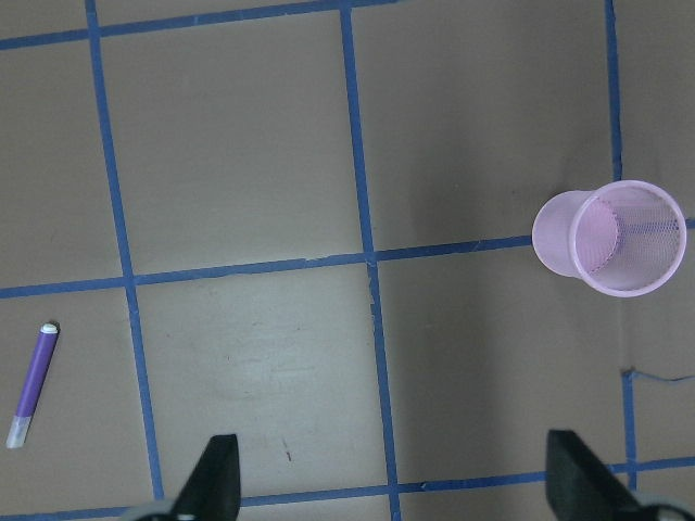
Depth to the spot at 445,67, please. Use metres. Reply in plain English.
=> The depth of the spot at 445,67 is 0.474 metres.
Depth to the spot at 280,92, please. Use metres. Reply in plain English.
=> The depth of the spot at 280,92 is 0.479 metres.
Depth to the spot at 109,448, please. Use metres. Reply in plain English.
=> The depth of the spot at 109,448 is 0.515 metres.
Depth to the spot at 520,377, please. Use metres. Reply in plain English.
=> The depth of the spot at 520,377 is 0.499 metres.
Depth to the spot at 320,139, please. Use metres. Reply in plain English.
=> The depth of the spot at 320,139 is 0.483 metres.
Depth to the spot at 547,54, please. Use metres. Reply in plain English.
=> The depth of the spot at 547,54 is 0.471 metres.
